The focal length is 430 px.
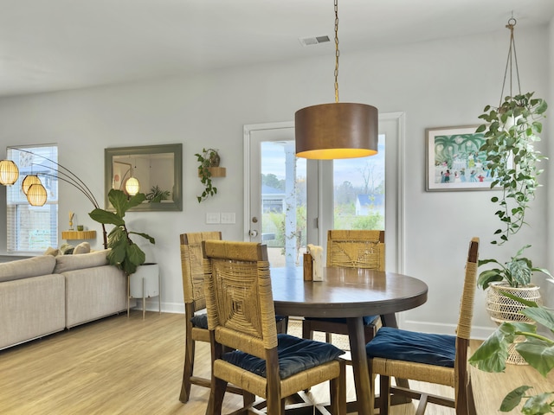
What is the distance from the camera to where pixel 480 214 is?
391 centimetres

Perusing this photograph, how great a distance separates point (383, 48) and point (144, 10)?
7.33 feet

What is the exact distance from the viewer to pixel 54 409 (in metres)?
2.53

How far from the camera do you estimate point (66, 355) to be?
3473 mm

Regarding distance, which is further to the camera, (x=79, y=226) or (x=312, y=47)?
(x=79, y=226)

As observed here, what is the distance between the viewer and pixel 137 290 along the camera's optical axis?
477cm

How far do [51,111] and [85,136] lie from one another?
66 centimetres

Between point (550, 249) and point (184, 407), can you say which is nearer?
point (184, 407)

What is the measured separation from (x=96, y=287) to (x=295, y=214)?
2156mm

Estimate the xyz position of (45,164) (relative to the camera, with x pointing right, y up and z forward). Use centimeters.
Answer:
(-311, 58, 582)

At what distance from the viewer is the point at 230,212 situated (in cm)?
479

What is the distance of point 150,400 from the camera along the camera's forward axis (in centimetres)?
265

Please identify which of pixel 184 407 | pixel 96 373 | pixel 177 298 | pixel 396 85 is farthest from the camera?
pixel 177 298

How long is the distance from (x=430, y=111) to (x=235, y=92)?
2059mm

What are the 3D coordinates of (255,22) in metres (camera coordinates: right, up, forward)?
(-0.18, 1.57, 3.67)

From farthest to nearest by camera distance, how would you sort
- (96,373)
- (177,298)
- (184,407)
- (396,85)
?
(177,298), (396,85), (96,373), (184,407)

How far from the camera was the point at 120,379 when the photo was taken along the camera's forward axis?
9.82ft

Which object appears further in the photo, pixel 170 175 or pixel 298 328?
pixel 170 175

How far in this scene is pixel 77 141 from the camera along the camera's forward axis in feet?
18.2

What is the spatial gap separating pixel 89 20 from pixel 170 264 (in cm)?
266

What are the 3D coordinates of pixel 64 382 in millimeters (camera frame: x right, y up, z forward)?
(-1438, -1186, 2930)

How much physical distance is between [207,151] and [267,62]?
1.17m

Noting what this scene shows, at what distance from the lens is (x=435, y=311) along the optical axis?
4051mm
